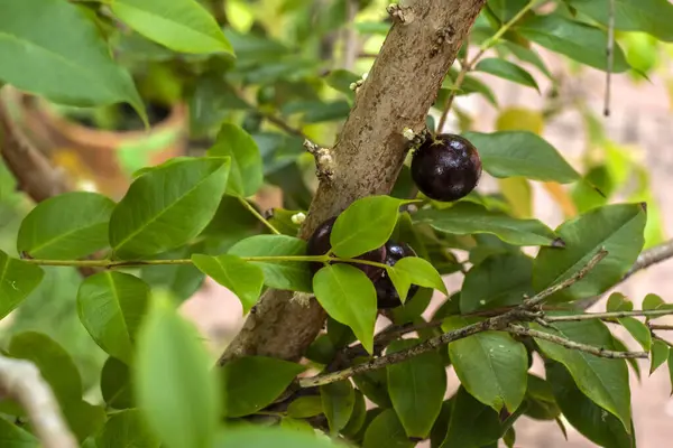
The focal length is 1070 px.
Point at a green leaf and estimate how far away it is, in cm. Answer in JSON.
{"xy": [487, 224], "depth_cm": 39.7}
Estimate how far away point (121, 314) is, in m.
0.353
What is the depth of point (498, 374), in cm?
36.6
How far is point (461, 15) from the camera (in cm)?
34.6
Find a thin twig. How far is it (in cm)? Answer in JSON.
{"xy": [454, 334], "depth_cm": 35.4}
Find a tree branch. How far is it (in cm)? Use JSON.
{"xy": [573, 344], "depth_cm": 34.0}
